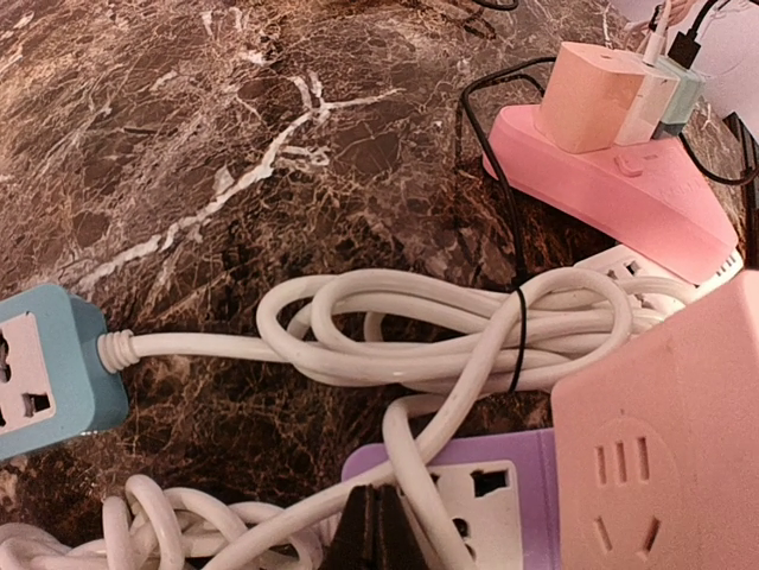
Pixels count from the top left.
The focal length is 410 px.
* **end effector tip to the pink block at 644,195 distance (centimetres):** 16.2
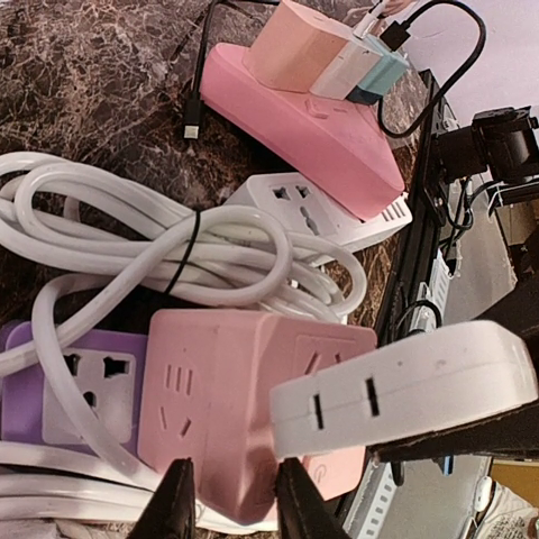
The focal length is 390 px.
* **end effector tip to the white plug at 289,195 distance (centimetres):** 14.2
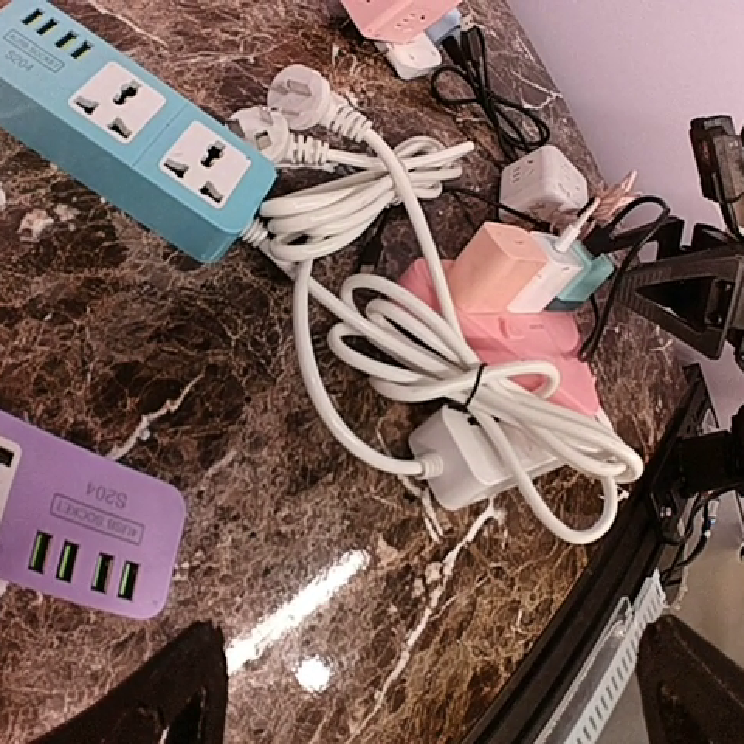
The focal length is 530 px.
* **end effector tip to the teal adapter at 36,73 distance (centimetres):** 24.5
